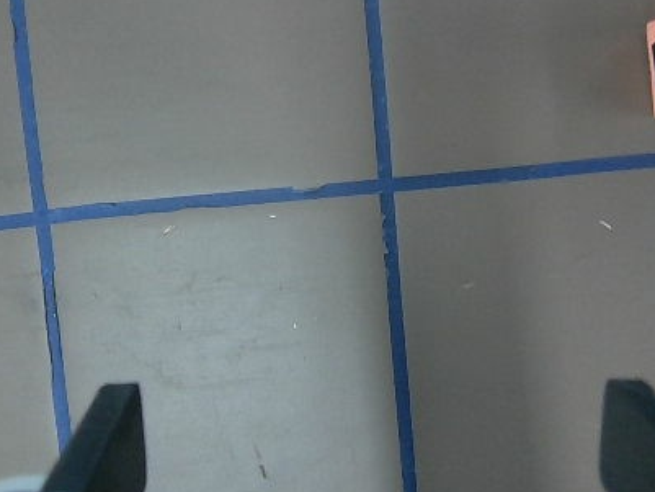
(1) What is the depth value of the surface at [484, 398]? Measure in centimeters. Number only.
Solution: 54.3
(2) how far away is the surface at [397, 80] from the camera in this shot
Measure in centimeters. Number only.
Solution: 51.6
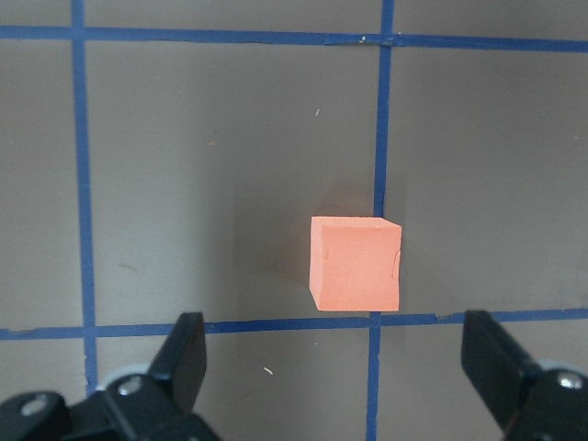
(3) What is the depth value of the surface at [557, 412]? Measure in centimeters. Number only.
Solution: 8.9
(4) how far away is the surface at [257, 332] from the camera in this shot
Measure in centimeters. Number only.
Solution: 37.1
